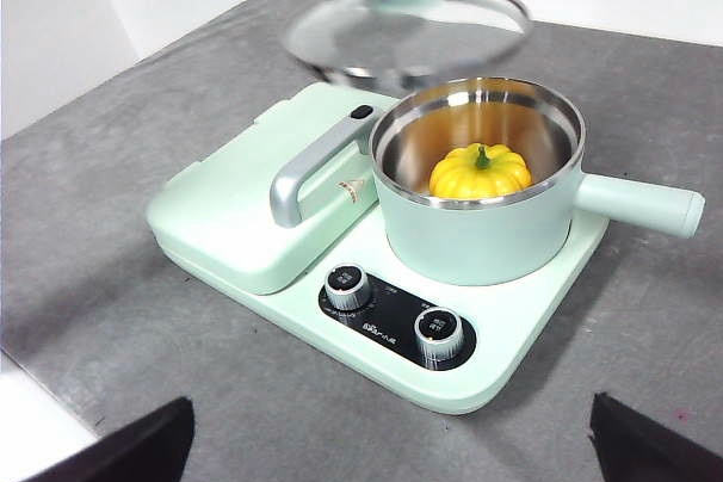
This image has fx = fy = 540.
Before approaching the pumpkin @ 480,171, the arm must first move 70 millimeters to the right and 2 millimeters up.
